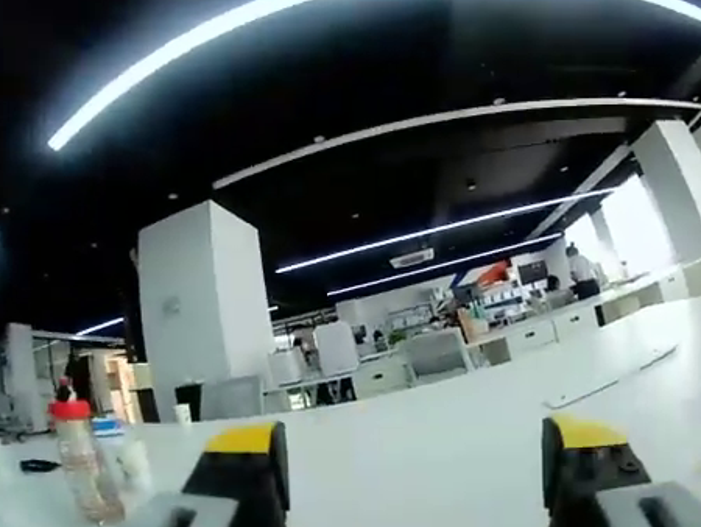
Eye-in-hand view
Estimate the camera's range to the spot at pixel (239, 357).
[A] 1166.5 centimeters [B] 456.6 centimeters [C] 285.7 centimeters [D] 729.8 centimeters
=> [C]
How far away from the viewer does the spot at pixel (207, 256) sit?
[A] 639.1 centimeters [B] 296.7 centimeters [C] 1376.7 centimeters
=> [B]
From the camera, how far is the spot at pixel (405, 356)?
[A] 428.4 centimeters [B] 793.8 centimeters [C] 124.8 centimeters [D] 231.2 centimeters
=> [D]
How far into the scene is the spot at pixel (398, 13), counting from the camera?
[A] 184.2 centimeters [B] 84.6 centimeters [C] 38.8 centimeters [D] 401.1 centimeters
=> [A]
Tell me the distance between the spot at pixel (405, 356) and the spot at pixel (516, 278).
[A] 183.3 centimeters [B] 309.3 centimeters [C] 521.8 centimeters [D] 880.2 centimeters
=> [B]
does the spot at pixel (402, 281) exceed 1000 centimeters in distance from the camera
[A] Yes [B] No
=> [B]
